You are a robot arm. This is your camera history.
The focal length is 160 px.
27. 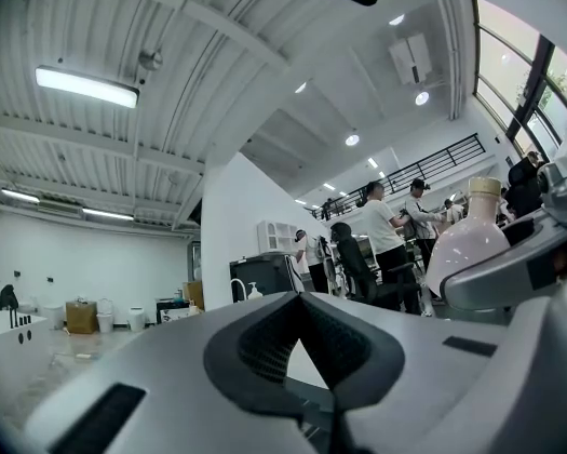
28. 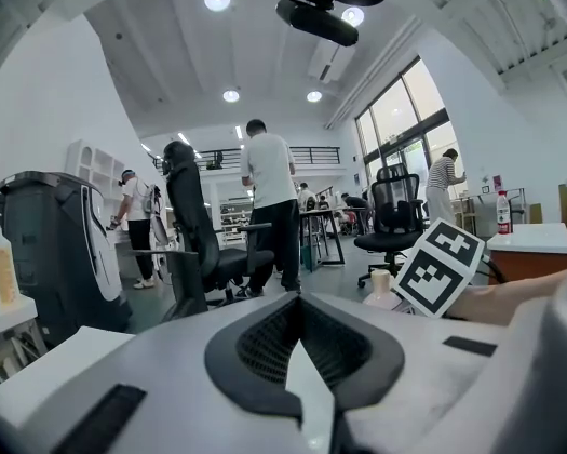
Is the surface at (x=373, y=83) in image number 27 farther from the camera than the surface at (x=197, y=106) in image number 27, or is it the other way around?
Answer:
the surface at (x=373, y=83) in image number 27
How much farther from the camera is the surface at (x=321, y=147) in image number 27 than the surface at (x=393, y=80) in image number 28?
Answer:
3.44m
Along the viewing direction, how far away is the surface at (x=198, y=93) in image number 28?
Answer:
~4.89m
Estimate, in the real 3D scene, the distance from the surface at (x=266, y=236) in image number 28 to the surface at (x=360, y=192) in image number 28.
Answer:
~6.02m
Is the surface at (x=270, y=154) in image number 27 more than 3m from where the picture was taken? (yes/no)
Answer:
yes
